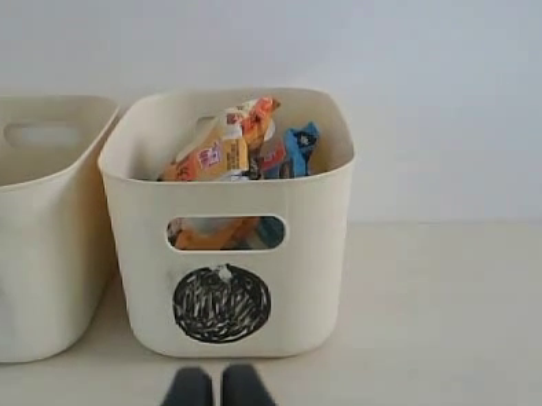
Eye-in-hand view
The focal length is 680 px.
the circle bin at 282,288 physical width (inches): 6
